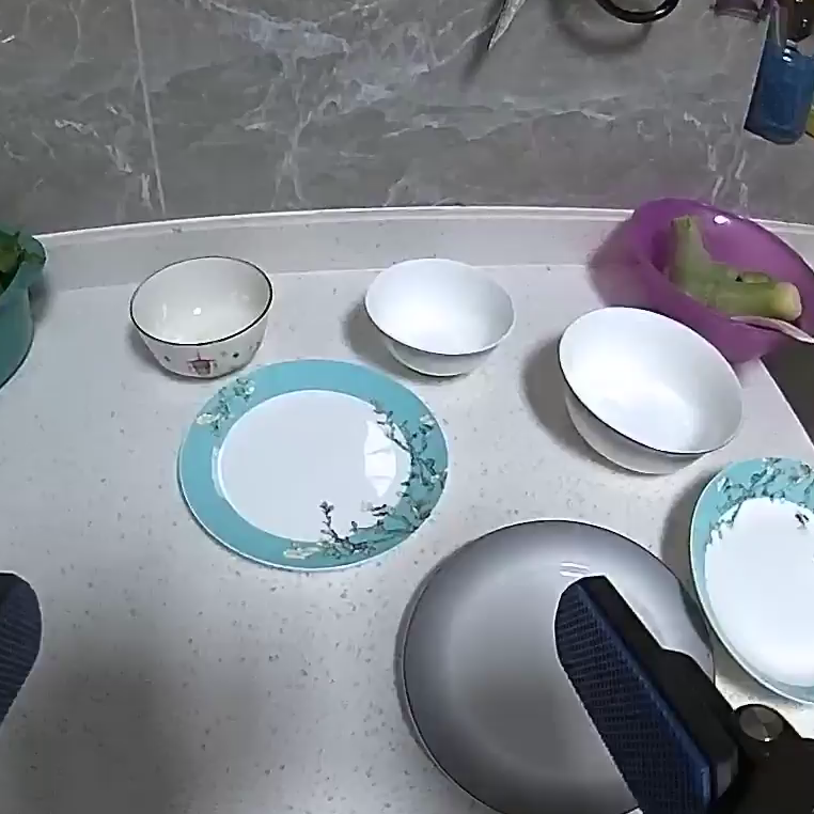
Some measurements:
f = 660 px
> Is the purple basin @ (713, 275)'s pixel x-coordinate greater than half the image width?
yes
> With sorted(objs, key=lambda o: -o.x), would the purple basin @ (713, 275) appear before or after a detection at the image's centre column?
before
